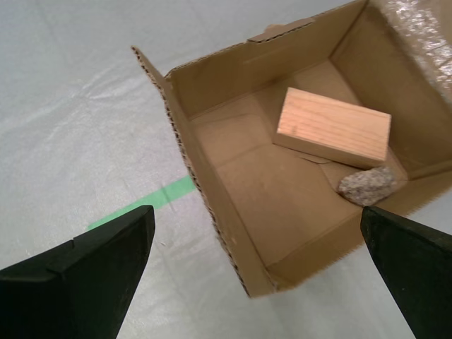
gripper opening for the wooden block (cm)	6
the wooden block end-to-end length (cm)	12
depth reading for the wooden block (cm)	31
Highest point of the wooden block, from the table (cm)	5
